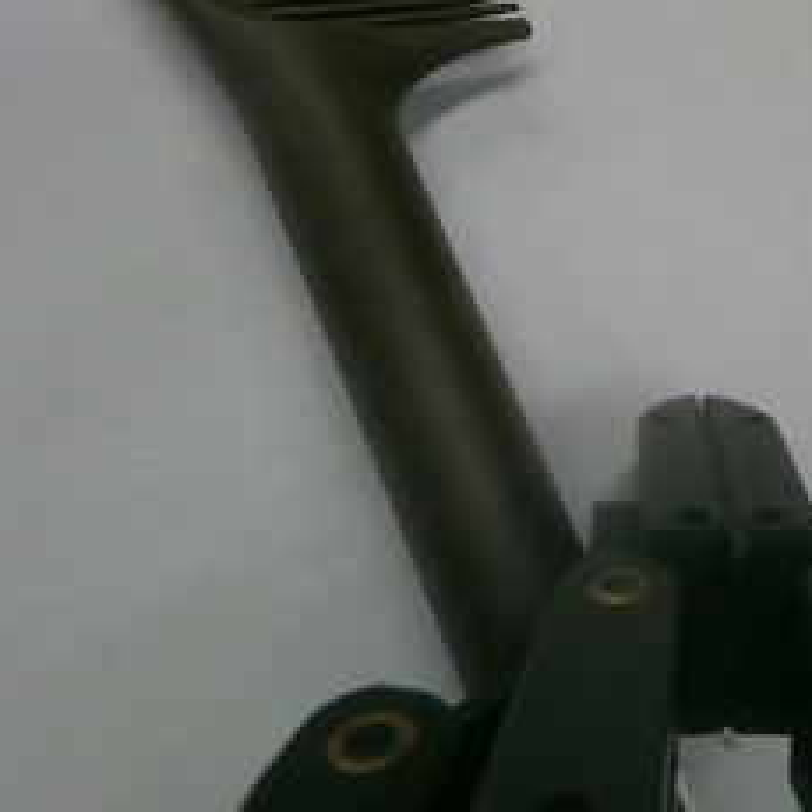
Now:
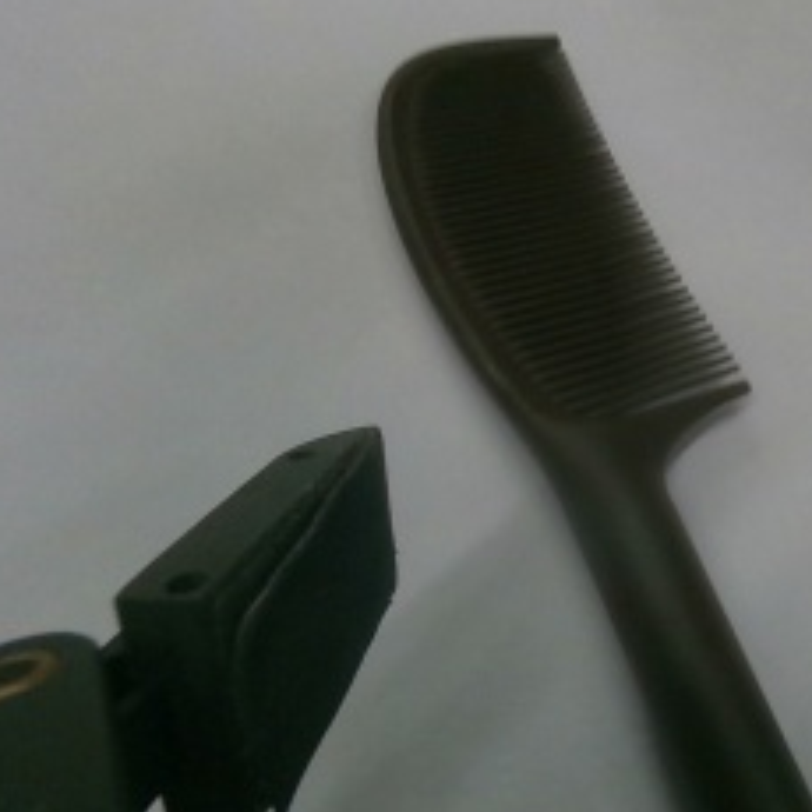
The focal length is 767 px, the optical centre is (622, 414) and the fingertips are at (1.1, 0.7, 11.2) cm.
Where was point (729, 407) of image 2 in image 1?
[504, 61]
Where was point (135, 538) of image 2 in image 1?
out of view
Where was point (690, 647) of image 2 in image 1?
[397, 286]
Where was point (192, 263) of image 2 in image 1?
out of view
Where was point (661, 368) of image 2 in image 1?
out of view
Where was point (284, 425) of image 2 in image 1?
out of view
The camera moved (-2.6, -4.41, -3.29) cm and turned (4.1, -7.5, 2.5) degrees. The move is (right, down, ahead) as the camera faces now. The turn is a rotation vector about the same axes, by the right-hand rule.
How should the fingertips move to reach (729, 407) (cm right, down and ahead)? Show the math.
Same point in image 1: (504, 61)
Lens distortion: small
Without the rotation = (504, 61) rotated by (-4.1, 7.5, -2.5) degrees = (594, 132)
Parallax in y = 132 − 407 = -275 px
Pixels from centre = 132 − 414 = -282 px
Depth = (focal length × move down − pixels from centre × move ahead) / parallax = (767 × (-4.41) − (-282) × (-3.29)) / (-275) = (-3382.47 − 927.78) / (-275) = -4310.25 / (-275) = 15.7 cm
Right of the camera = (x − centre x) × depth / focal length = (729 − 622) × 15.7 / 767 = 2.2 cm
Down from the camera = (y − centre y) × depth / focal length = (407 − 414) × 15.7 / 767 = -0.1 cm
Offset = (right, down, depth) − fingertips = (2.2, -0.1, 15.7) − (1.1, 0.7, 11.2) = (1.1, -0.8, 4.5) cm
Between the fingers? no
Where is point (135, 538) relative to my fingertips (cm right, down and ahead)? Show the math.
Same point in image 1: out of view, so can't triangulate
Depth by eye ≈ 13.1 cm
Right of the camera = (x − centre x) × depth / focal length = (135 − 622) × 13.1 / 767 = -8.3 cm
Down from the camera = (y − centre y) × depth / focal length = (538 − 414) × 13.1 / 767 = 2.1 cm
Offset = (right, down, depth) − fingertips = (-8.3, 2.1, 13.1) − (1.1, 0.7, 11.2) = (-9.4, 1.4, 1.9) cm
Between the fingers? no
